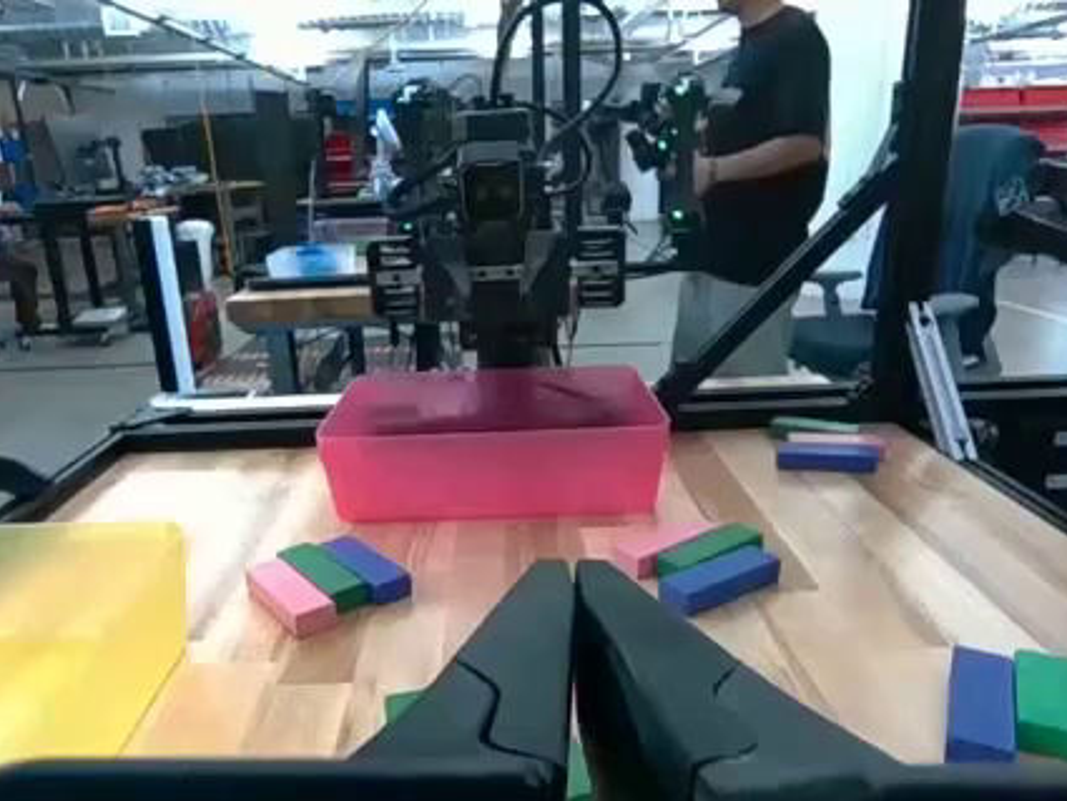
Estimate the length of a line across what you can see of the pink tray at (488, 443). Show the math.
Physical span ≈ 24.2 cm
Edge pixels: (320, 450), (666, 438)
Span in pixels = sqrt((666 - 320)^2 + (450 - 438)^2) = 346 px
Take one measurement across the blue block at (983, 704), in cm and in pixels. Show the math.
Physical span ≈ 2.7 cm
Edge pixels: (950, 704), (1013, 704)
Span in pixels = 1013 - 950 = 63 px
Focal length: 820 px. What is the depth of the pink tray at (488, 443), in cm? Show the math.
Distance = focal length * physical span / span in pixels = 820 * 24.2 / 346 = 57.4 cm
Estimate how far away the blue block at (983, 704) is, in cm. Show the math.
Distance = focal length * physical span / span in pixels = 820 * 2.7 / 63 = 35.1 cm
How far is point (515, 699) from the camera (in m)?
0.068
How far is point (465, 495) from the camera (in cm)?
59.0
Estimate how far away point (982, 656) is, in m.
0.389
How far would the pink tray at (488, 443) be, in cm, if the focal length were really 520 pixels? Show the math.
Distance = focal length * physical span / span in pixels = 520 * 24.2 / 346 = 36.4 cm
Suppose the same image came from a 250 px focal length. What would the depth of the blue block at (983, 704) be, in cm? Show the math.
Distance = focal length * physical span / span in pixels = 250 * 2.7 / 63 = 10.7 cm
